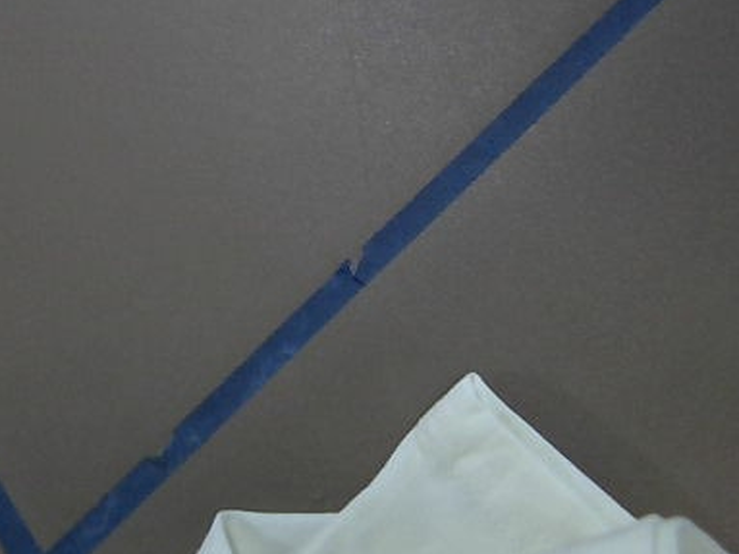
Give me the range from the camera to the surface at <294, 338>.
26.8 centimeters
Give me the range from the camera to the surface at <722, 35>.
26.3 centimeters
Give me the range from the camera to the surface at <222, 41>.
31.4 centimeters
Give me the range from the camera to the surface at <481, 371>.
24.8 centimeters
